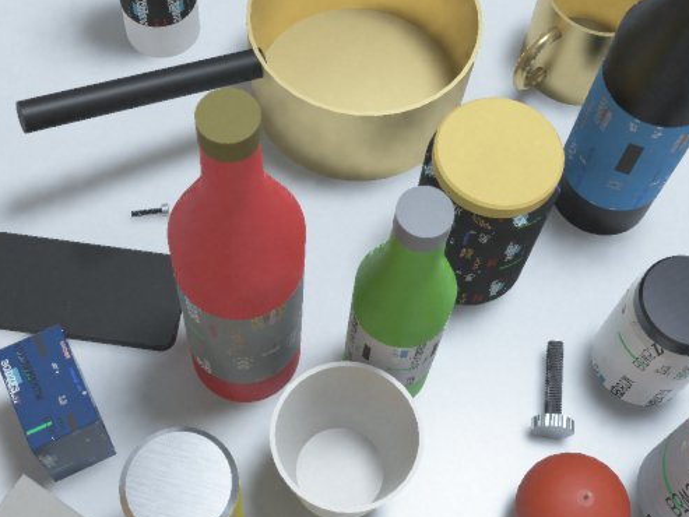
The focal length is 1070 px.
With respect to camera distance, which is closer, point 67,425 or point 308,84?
point 67,425

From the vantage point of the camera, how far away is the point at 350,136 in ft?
2.476

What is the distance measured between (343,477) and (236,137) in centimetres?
31.3

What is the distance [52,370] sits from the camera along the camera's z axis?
657 millimetres

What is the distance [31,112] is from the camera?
0.682 meters

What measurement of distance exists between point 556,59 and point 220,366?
35.4 centimetres

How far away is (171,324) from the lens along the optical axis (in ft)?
2.455

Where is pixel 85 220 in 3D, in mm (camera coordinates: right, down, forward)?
(-191, -28, 789)

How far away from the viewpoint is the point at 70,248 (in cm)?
76.9

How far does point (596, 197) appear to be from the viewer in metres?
0.764

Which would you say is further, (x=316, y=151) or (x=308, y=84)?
(x=308, y=84)

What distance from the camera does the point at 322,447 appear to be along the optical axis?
2.366 feet

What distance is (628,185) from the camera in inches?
29.04

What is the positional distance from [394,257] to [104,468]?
0.888 ft

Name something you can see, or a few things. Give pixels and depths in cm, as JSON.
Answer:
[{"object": "mug", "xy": [591, 3], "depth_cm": 86.9}, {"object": "box", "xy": [53, 403], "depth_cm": 64.8}, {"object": "bottle", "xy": [661, 80], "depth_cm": 63.7}]

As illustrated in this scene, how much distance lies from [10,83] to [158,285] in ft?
0.717

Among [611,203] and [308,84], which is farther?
[308,84]

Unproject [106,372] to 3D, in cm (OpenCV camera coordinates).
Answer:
(-16.4, 7.9, 74.0)
